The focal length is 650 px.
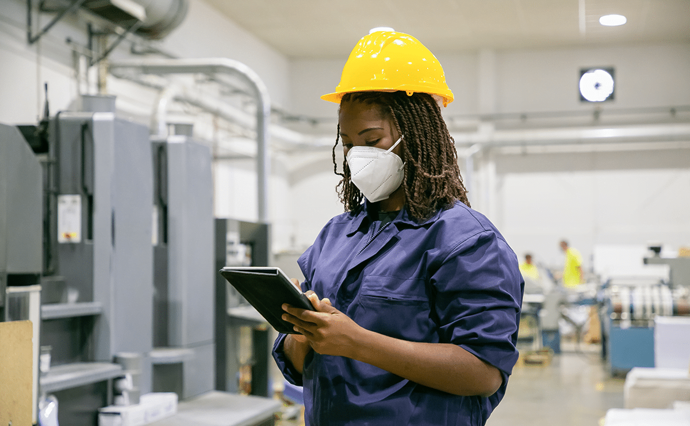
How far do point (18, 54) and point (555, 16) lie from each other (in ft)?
24.9

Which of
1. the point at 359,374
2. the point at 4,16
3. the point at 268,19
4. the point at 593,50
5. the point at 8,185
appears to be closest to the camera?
the point at 359,374

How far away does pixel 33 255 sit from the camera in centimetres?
231

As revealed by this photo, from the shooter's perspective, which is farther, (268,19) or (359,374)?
(268,19)

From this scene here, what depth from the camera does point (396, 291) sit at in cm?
112

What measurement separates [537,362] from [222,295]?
5.34 metres

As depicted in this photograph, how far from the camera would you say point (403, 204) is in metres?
1.26

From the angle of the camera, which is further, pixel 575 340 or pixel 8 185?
pixel 575 340

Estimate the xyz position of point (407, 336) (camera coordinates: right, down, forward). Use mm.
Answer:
(107, 212, 1111)

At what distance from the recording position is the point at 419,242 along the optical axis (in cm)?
113

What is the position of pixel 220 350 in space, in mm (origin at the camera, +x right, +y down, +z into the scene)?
(-736, 814, 3822)

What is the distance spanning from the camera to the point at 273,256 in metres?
5.05

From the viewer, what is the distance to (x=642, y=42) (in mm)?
11570

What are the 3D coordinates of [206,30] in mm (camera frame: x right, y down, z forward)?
(-1951, -2564, 9078)

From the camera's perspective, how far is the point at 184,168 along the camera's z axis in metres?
3.40

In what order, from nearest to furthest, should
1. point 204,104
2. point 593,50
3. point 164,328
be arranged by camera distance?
point 164,328
point 204,104
point 593,50

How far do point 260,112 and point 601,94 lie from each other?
6603mm

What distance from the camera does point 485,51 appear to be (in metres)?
12.0

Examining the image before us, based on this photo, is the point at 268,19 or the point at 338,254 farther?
the point at 268,19

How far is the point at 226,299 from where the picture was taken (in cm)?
379

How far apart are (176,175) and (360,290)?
2.44 meters

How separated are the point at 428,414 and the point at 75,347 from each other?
7.40ft

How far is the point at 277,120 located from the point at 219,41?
285cm
